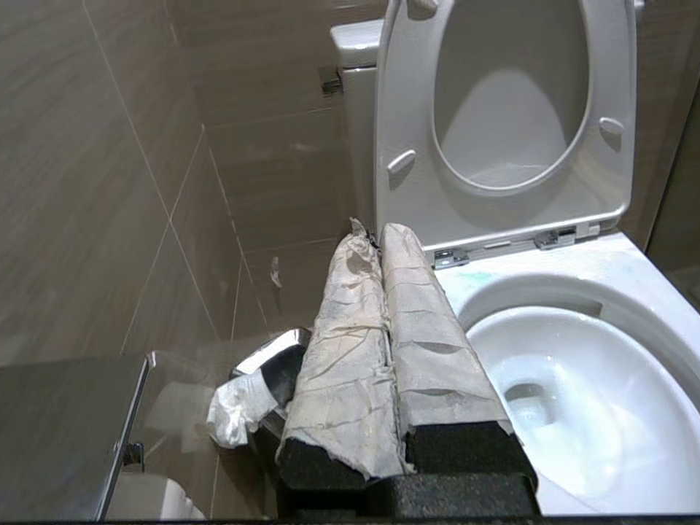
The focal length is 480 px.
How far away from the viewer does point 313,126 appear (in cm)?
96.8

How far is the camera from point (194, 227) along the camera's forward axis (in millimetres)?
772

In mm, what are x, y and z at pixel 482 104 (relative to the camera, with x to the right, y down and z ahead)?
(185, -221, 673)

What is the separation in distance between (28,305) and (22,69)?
0.622 feet

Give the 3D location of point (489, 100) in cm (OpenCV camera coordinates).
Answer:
(19.4, -22.7, 67.1)

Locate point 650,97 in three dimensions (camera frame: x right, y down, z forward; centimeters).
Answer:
(61.9, -34.2, 99.8)

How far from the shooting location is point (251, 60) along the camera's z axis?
87.6cm

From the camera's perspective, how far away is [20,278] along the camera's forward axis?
0.324m

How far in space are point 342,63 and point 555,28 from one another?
0.283 metres

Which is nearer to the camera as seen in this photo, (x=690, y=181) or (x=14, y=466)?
(x=14, y=466)

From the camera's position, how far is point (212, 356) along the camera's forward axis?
0.759m

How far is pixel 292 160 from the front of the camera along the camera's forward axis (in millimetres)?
1009

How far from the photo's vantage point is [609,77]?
2.157ft

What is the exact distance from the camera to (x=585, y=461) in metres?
0.641

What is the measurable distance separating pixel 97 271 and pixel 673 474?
68.1 centimetres

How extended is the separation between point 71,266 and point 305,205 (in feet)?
2.326

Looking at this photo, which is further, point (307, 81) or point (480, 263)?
point (307, 81)

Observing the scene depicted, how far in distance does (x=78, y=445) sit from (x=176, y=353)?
39.3 cm

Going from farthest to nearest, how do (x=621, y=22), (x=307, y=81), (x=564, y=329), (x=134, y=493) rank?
(x=307, y=81) > (x=564, y=329) > (x=621, y=22) > (x=134, y=493)

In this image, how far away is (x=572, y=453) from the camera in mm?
665

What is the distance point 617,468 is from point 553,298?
0.251m

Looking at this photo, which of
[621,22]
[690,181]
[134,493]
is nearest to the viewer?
[134,493]

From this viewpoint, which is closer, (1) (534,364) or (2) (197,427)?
(2) (197,427)
